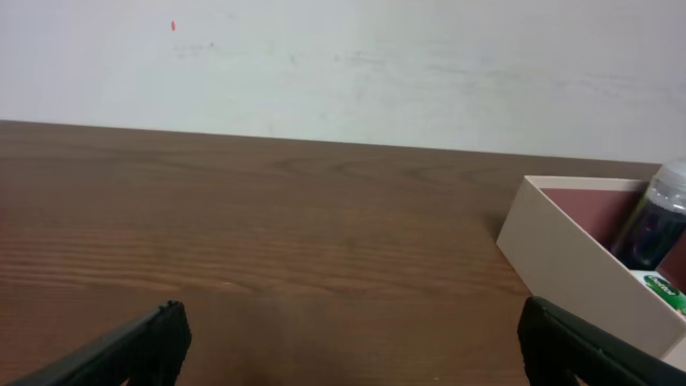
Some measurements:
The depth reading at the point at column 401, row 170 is 0.547m.
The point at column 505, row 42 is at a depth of 0.546m.
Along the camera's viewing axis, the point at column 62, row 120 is 0.572m out.
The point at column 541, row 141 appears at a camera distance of 0.642m.
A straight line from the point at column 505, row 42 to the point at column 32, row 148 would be 0.716m long.
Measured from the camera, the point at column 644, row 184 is 0.384m away.
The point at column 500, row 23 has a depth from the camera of 0.530m.
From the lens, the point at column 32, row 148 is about 0.487m away.
